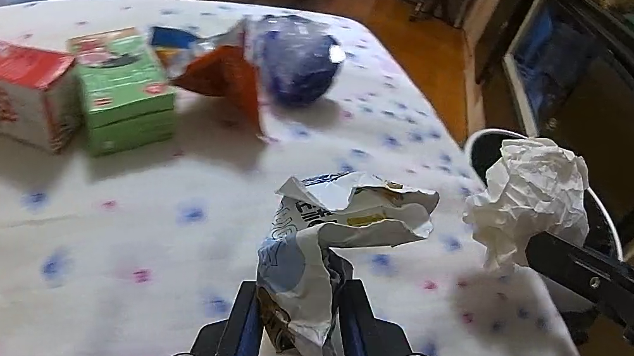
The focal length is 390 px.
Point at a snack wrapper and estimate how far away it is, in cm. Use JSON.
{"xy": [342, 210], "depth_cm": 10.8}
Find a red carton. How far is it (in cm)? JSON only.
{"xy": [16, 90], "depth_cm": 15.4}
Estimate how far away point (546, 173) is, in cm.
15.6
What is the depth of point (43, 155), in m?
0.18
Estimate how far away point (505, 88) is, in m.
1.04
